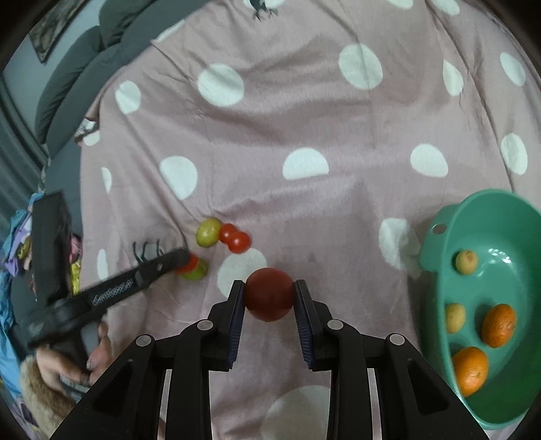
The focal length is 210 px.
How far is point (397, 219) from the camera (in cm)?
19.0
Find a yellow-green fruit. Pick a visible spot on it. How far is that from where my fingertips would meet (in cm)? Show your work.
Where the fingertips would meet: at (271, 289), depth ≈ 12.9 cm
Yellow-green fruit: at (207, 234), depth ≈ 28.5 cm
Forward = object depth - fingertip depth = 28.5 - 12.9 = 15.6 cm
Right of the fingertips ≈ -8.8 cm
Down from the fingertips ≈ -3.3 cm
Distance = √(forward² + right² + down²) = √(15.6² + (-8.8)² + (-3.3)²) = 18.2 cm
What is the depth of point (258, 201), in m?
0.28
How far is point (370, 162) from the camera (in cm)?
27.7
